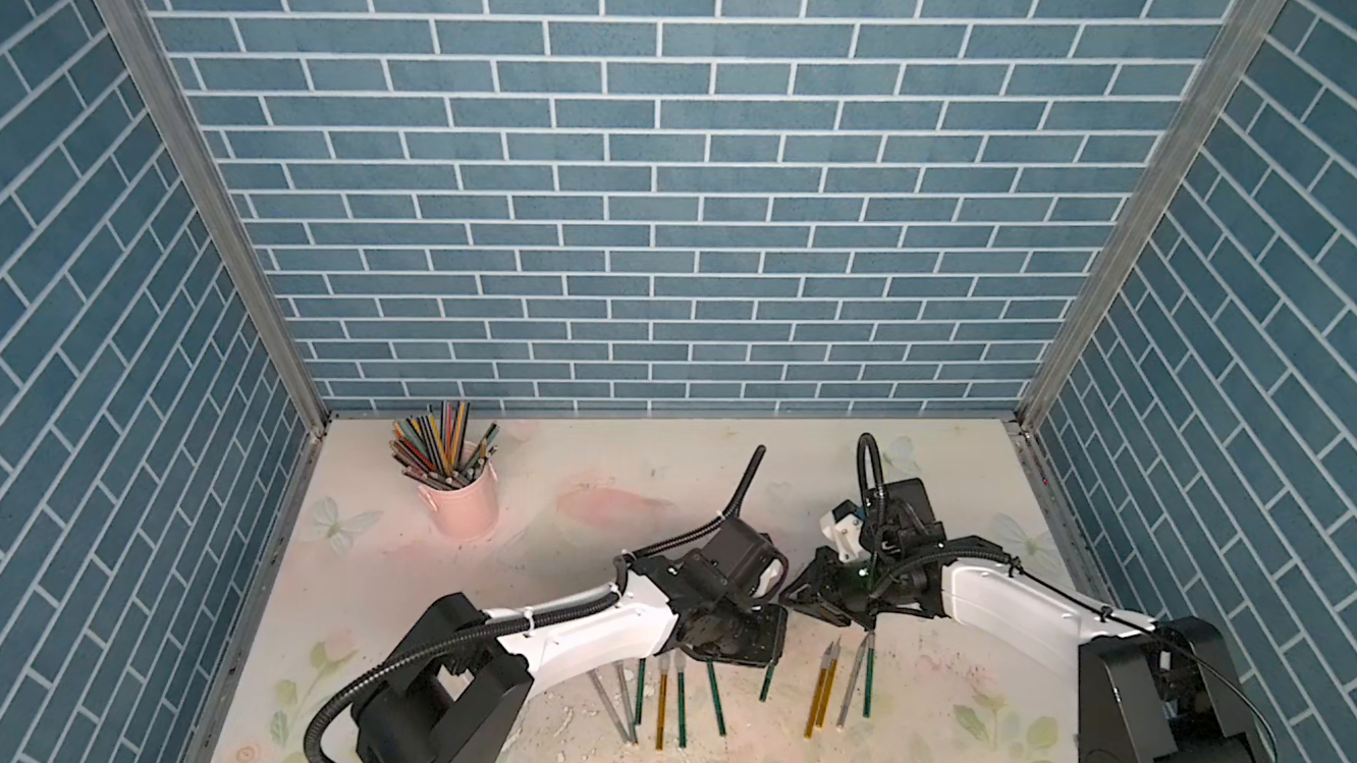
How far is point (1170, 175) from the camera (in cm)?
92.9
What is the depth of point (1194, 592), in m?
0.912
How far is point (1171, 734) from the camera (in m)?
0.475
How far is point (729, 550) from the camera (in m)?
0.719
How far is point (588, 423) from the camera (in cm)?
123.4
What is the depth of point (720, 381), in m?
1.219
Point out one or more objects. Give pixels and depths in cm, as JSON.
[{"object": "silver carving knife capped", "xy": [853, 689], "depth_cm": 93.3}, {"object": "silver carving knife", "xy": [618, 700], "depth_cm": 92.4}, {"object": "pink metal pencil cup", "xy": [472, 512], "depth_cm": 103.4}, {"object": "coloured pencils bundle", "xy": [430, 447], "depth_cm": 100.3}]
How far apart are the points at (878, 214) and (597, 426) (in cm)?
52.2
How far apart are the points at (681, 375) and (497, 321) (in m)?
0.298
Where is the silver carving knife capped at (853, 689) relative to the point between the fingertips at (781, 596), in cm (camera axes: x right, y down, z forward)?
8.9, 11.6, 0.1
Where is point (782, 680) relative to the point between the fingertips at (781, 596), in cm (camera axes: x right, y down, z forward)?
0.4, 10.9, 1.4
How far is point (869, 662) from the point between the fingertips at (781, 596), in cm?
14.9
